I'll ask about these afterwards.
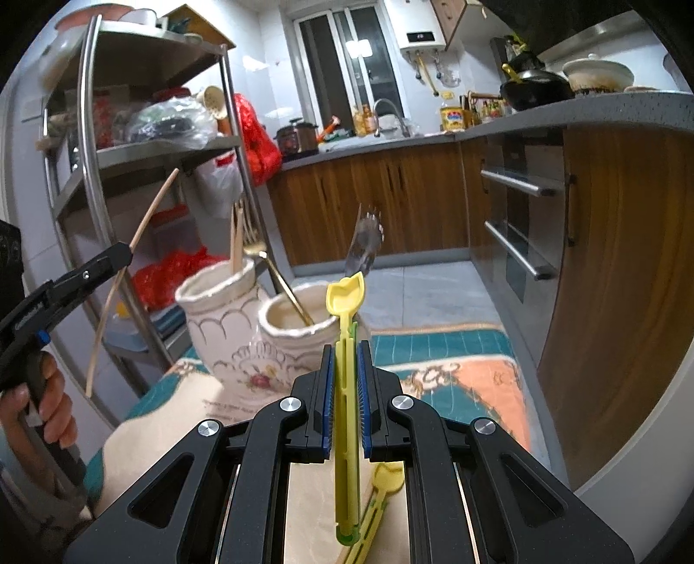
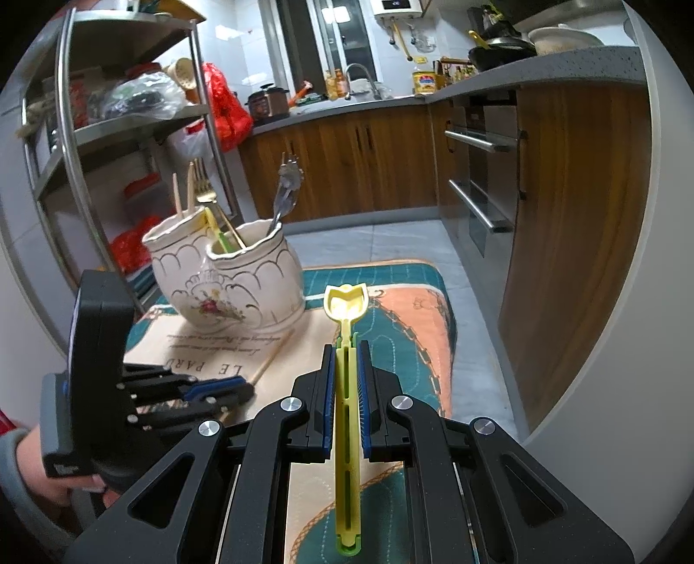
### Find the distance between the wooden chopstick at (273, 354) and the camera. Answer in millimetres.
247 millimeters

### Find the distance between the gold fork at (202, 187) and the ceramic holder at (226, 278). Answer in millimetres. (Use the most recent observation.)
119 millimeters

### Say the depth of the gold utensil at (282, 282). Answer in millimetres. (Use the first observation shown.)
240 millimeters

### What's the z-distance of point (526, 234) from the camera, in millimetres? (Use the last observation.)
476 millimeters

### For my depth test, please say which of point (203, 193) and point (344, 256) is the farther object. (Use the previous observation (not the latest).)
point (344, 256)

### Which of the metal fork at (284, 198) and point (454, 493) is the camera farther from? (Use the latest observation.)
the metal fork at (284, 198)

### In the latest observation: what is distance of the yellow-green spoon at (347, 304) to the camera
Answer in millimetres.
149 millimeters

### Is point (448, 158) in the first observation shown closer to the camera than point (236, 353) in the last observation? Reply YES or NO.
NO

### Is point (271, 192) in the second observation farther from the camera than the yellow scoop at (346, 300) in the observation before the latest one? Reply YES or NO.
YES

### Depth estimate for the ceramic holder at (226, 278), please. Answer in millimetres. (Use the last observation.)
228 millimeters

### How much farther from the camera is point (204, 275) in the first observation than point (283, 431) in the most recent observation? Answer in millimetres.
182 millimeters

